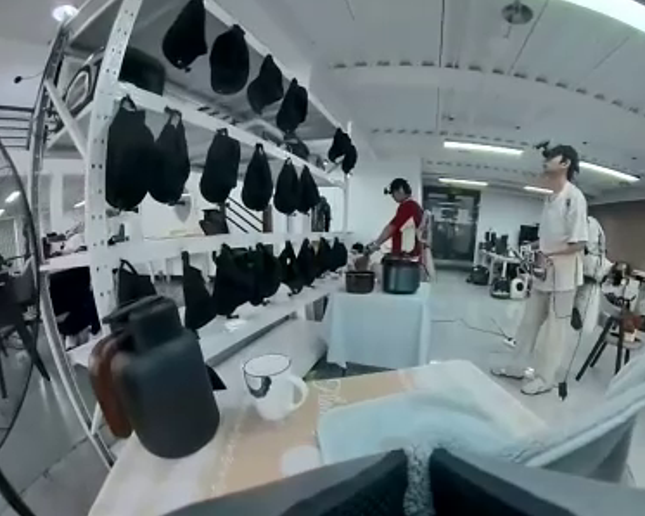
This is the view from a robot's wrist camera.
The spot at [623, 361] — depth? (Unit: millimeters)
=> about 1184 millimeters
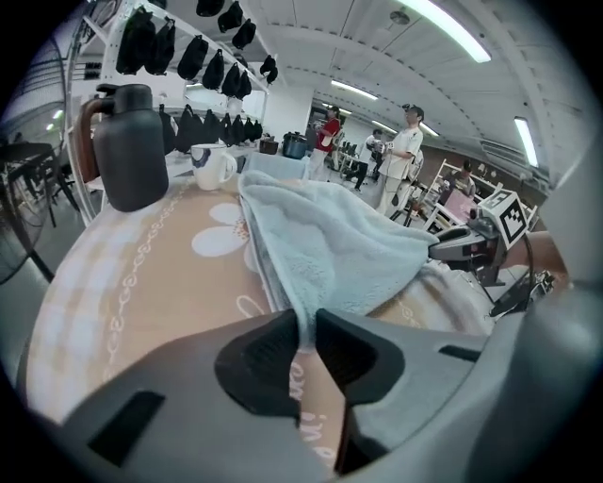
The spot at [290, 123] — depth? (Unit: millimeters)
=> about 4260 millimeters
